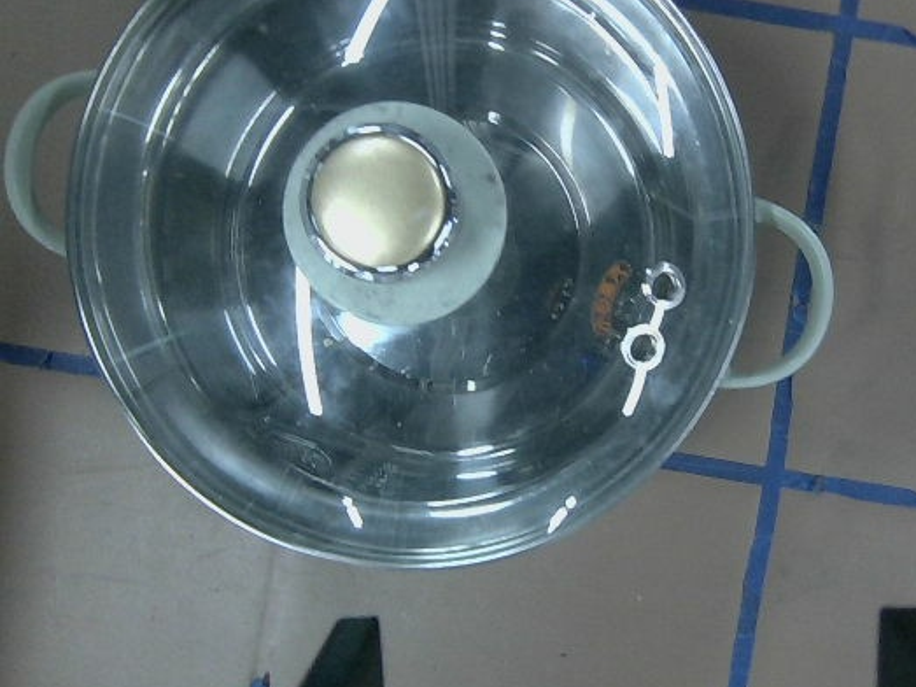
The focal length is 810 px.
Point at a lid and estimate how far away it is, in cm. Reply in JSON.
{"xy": [410, 246], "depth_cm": 22.9}
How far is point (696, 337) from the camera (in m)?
0.297
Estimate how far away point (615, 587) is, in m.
0.421
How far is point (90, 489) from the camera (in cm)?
41.5
